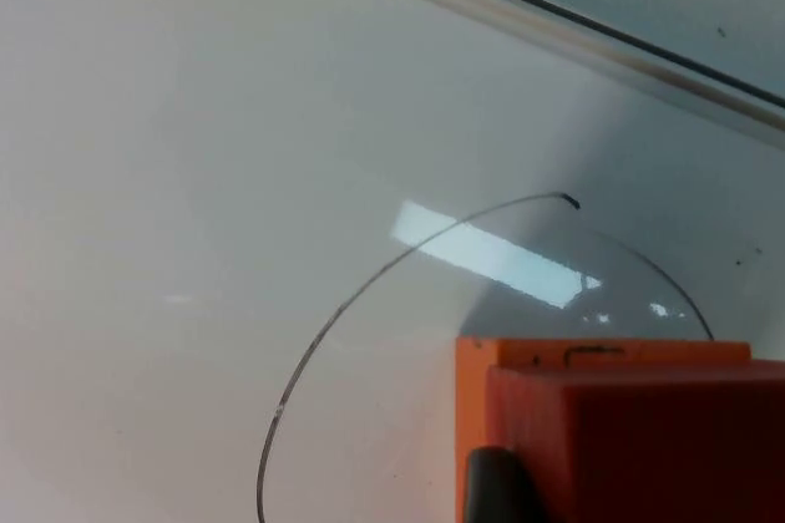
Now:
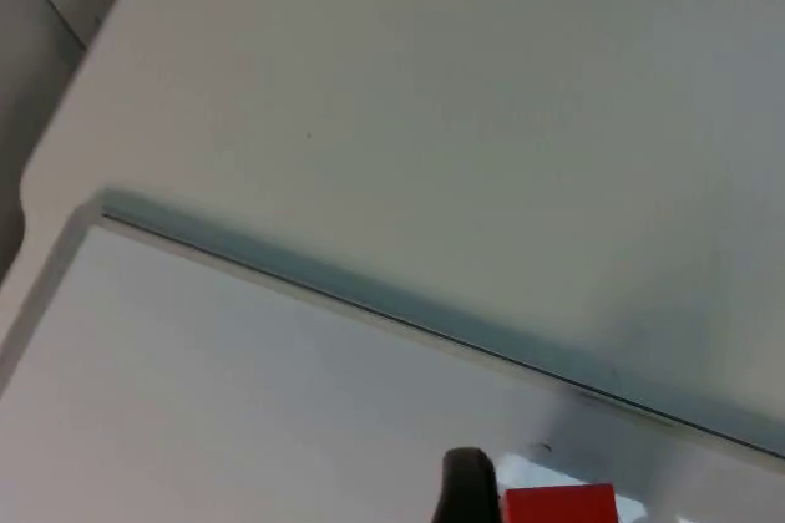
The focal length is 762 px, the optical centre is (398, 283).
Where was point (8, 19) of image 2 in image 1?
out of view
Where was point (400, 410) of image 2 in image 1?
[231, 131]
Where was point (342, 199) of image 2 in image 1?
out of view
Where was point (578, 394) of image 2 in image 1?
[638, 103]
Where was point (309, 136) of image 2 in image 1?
out of view
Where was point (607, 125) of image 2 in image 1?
out of view
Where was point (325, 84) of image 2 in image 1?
out of view
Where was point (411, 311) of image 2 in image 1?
out of view
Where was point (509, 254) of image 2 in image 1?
out of view
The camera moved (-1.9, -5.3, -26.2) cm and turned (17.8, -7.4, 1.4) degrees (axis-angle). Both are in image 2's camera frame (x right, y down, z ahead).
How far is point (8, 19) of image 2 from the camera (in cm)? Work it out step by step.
Same point in image 1: out of view, so can't triangulate
Estimated depth: about 54.2 cm
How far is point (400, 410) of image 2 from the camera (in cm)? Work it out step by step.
Same point in image 1: (231, 131)
Lens distortion: small
With the camera's turn undone = (231, 131) rotated by (-17.8, 7.4, -1.4) degrees = (333, 374)
Disparity in x = 333 - 400 = -67 px
Pixels from centre = 333 - 398 = -65 px
Depth = (focal length * move right - pixels from centre * move ahead) / disparity = (762 * (-1.9) - (-65) * (-26.2)) / (-67) = (-1447.8 - 1703) / (-67) = -3150.8 / (-67) = 47.0 cm
